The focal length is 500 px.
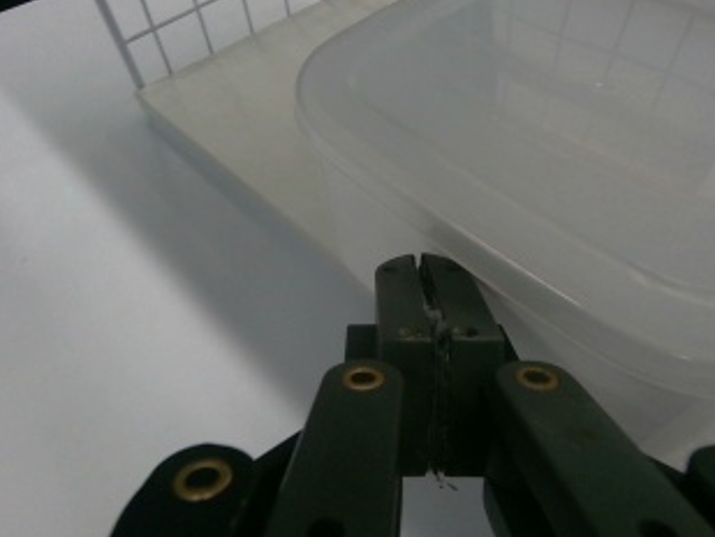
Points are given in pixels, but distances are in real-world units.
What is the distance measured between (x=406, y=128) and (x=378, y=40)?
0.054 meters

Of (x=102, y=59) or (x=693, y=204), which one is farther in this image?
(x=102, y=59)

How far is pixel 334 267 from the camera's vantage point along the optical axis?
18.4 cm

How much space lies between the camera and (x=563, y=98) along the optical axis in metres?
0.136

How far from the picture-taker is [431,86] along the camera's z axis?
0.143 m

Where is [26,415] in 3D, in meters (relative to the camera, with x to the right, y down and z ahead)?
(-0.105, 0.047, 0.163)

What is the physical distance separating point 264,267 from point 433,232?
10.3cm

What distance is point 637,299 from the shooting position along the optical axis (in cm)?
8.0

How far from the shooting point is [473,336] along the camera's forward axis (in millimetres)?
77

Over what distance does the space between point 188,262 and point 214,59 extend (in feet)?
0.390

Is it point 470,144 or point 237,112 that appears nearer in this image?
point 470,144

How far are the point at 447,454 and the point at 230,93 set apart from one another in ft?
0.669

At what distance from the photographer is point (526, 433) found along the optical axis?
6.2cm

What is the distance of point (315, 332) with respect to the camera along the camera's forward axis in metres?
0.172

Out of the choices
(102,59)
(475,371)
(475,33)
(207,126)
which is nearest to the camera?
(475,371)

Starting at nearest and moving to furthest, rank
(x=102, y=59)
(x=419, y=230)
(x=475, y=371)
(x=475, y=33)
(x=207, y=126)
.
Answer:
1. (x=475, y=371)
2. (x=419, y=230)
3. (x=475, y=33)
4. (x=207, y=126)
5. (x=102, y=59)

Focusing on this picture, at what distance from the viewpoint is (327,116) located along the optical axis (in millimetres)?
126

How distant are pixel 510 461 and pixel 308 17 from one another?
0.266 m

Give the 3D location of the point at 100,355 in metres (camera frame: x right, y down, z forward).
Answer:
(-0.087, 0.030, 0.174)

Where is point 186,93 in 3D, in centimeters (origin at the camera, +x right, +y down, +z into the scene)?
(-7.9, -8.1, 23.6)

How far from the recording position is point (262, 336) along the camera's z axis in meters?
0.173

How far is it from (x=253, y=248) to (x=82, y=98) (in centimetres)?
14.8

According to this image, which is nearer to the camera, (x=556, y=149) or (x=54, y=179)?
(x=556, y=149)
